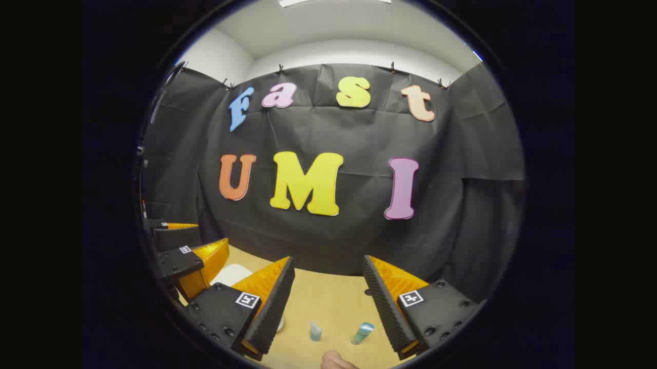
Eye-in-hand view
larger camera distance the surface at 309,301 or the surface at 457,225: surface at 457,225
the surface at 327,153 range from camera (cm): 73
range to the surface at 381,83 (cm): 69
